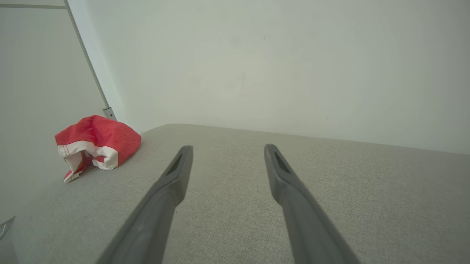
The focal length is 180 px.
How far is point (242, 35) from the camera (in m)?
0.57
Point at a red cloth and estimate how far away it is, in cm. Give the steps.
Location: (98, 141)
Endpoints: (89, 116), (105, 169)
Apparent span = sqrt((105 - 89)^2 + (169 - 116)^2) = 55 px
Real span ≈ 13.7 cm
Depth = focal length * real span / apparent span = 180 * 13.7 / 55 = 44.8 cm
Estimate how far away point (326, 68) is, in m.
0.48
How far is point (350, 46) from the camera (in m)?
0.44
